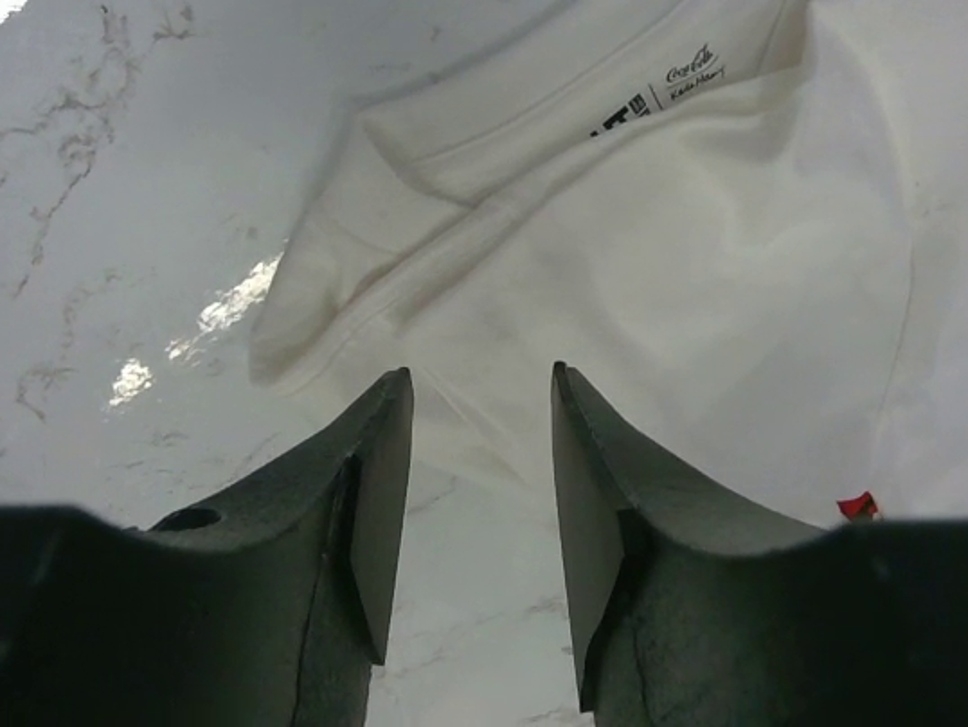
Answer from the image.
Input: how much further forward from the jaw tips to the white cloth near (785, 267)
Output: 99 millimeters.
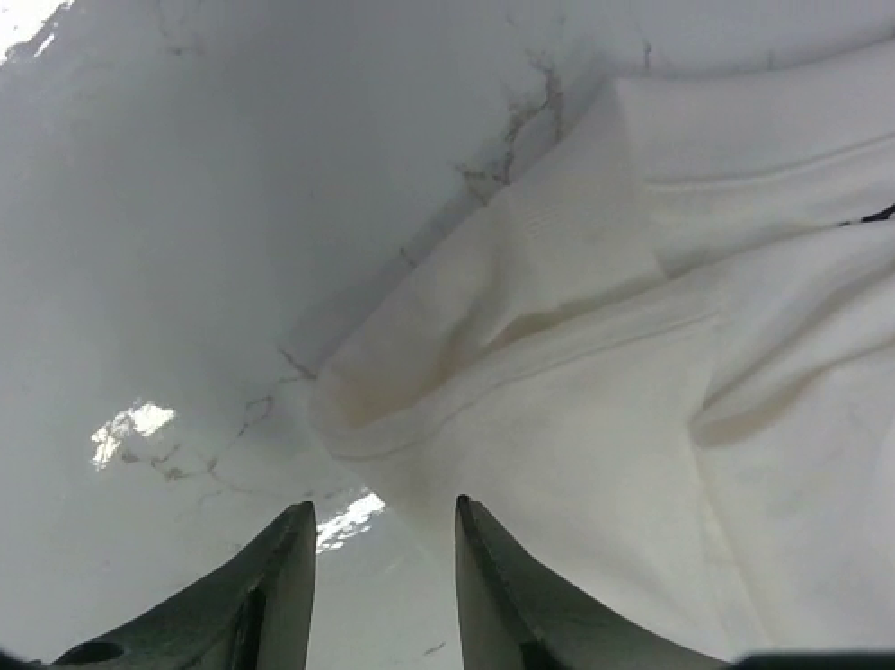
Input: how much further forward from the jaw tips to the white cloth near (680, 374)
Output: 39 millimeters.
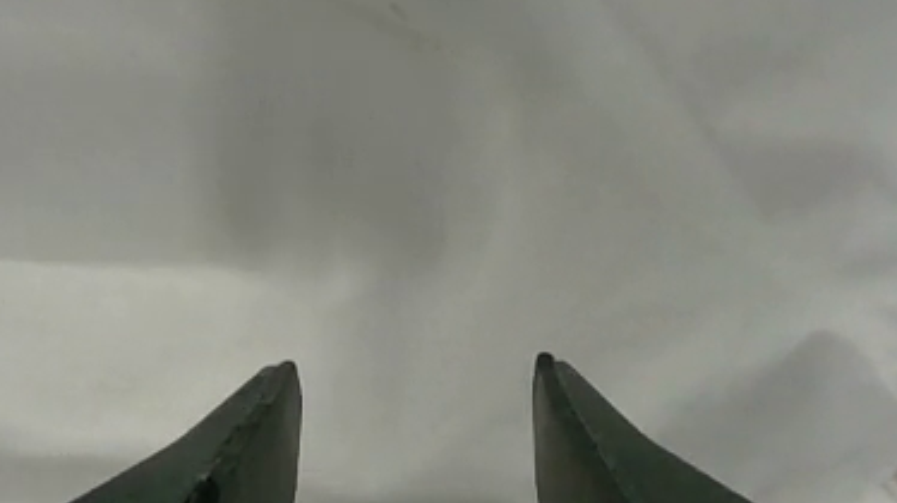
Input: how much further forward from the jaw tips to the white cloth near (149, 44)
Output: 45 millimeters.
